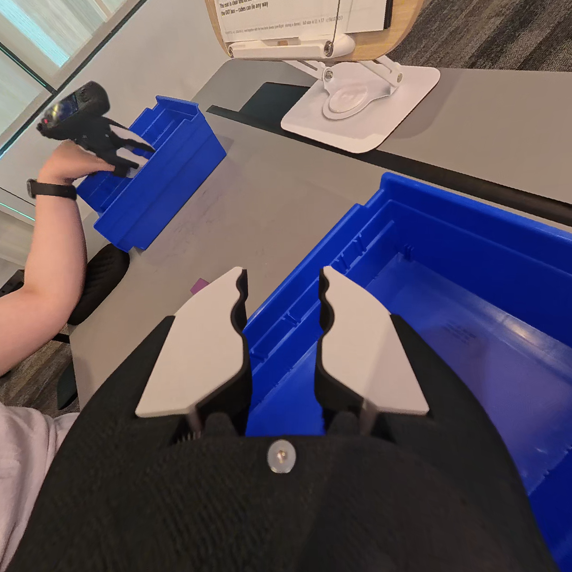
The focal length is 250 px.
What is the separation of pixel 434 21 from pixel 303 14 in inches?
79.91

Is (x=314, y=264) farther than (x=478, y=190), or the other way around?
(x=478, y=190)

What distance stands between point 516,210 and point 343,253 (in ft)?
0.594

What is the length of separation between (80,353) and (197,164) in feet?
1.394

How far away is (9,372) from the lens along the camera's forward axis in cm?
207.9

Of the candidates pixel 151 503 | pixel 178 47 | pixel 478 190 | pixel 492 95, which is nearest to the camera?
pixel 151 503

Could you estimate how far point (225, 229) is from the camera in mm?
426

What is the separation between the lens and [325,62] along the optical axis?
50.0 cm

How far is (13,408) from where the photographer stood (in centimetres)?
41.5

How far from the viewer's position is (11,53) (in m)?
1.772

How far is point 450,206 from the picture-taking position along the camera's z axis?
17.5 centimetres

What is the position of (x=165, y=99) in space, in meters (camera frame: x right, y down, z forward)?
(-0.248, -0.387, 0.509)

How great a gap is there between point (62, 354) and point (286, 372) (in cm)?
233.1

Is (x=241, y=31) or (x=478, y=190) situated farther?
(x=241, y=31)

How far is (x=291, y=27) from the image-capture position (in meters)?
0.273

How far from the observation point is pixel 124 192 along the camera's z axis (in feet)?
1.398

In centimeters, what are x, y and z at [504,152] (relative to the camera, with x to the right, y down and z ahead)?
(23.8, -14.6, 26.9)

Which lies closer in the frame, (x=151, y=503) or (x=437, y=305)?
(x=151, y=503)

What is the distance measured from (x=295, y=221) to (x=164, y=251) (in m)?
0.277

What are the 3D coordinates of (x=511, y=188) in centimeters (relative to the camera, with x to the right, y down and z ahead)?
(22.9, -10.0, 25.2)

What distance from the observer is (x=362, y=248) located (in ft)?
0.765

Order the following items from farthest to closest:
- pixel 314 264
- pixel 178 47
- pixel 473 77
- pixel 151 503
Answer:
1. pixel 178 47
2. pixel 473 77
3. pixel 314 264
4. pixel 151 503

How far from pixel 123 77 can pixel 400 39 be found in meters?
2.946
